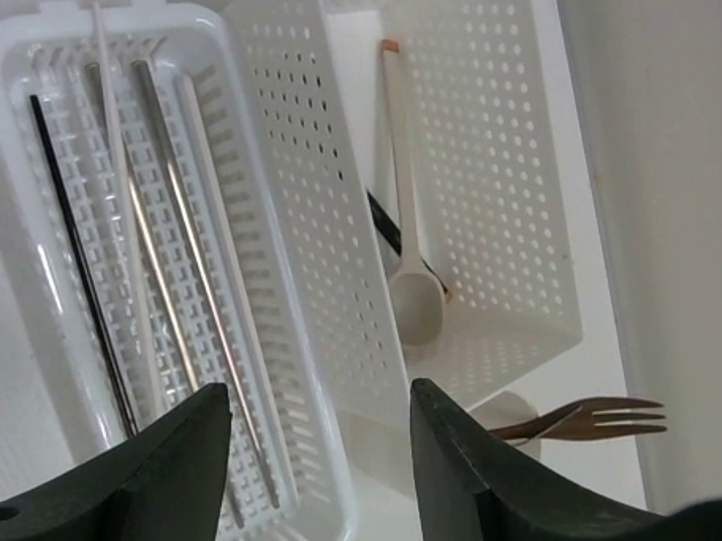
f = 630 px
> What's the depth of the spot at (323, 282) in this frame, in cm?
28.2 cm
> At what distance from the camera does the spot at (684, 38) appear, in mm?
436 mm
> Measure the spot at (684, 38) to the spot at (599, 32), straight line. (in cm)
6.5 cm
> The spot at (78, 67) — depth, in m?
0.271 m
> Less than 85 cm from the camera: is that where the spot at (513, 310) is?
yes
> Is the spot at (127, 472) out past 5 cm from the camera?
yes
